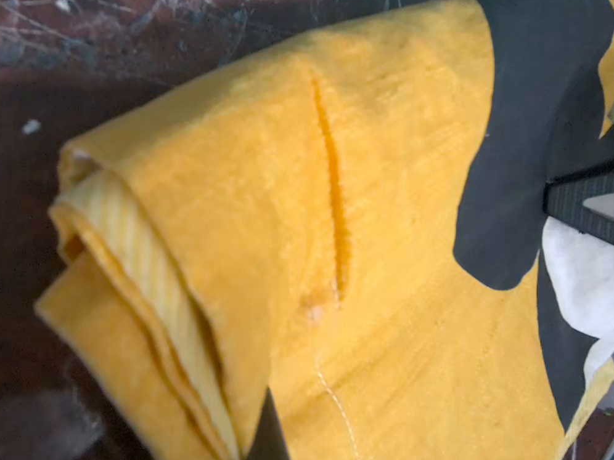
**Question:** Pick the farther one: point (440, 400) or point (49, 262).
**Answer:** point (440, 400)

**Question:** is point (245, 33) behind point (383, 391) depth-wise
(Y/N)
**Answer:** N

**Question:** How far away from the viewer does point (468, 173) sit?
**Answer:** approx. 16.5 centimetres

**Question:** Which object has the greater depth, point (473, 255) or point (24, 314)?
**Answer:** point (473, 255)

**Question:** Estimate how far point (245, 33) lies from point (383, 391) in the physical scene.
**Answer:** approx. 11.6 centimetres

